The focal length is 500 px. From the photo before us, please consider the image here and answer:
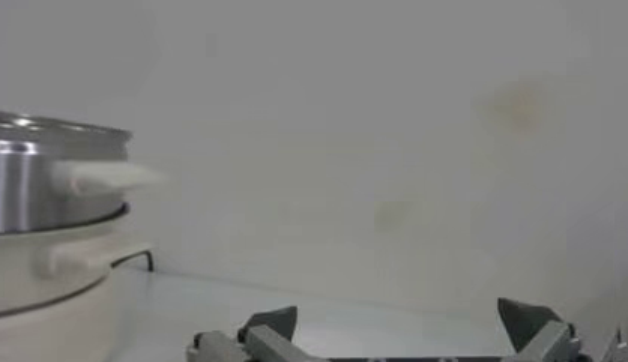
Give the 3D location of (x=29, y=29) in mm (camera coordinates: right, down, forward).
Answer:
(-431, -231, 822)

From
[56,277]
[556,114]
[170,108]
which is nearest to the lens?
[56,277]

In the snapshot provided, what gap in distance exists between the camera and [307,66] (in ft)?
2.424

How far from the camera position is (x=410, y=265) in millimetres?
730

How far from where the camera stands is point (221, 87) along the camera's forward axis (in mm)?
772

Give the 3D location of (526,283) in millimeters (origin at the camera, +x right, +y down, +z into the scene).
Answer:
(318, 153, 703)

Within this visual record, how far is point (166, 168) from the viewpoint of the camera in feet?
2.592

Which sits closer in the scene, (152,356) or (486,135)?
(152,356)

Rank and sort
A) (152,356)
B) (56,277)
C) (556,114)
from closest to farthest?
(56,277)
(152,356)
(556,114)

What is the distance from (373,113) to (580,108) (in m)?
0.299

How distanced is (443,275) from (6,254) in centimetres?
54.8

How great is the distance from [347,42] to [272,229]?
11.68 inches

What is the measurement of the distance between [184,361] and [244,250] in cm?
26.8

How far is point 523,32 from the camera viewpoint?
26.68 inches

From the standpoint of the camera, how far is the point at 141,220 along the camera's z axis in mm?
795

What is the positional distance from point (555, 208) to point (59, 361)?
0.627m

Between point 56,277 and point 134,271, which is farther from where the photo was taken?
point 134,271

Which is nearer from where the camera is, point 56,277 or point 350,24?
point 56,277

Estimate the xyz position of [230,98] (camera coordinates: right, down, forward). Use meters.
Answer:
(-0.122, -0.123, 0.769)

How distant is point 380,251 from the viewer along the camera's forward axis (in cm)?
73.6

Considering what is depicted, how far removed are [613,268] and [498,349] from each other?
0.766 ft

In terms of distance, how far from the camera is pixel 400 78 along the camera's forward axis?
71.3 centimetres

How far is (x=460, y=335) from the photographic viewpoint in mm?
648
